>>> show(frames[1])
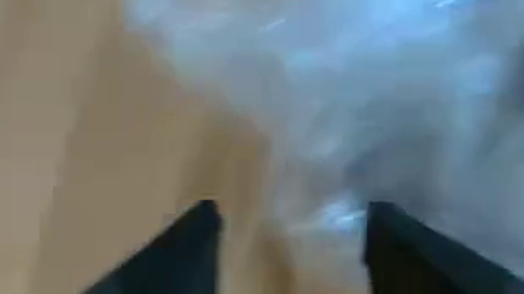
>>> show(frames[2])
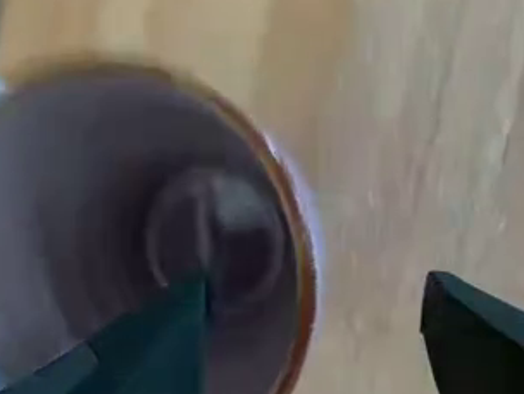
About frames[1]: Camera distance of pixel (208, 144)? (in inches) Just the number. 8.9
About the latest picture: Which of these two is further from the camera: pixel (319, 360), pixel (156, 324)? pixel (319, 360)
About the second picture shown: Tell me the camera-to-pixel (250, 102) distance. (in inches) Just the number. 7.2
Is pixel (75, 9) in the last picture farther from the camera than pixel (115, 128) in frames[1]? no
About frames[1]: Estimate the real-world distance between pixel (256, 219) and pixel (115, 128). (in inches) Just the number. 2.7
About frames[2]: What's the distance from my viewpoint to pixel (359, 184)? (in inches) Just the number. 7.1
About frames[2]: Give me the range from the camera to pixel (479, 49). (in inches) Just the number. 6.6
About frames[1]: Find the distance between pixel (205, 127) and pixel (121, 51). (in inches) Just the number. 1.8
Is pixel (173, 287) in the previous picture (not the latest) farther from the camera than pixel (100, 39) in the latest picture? no
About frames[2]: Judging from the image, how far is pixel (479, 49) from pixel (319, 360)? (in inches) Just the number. 4.4
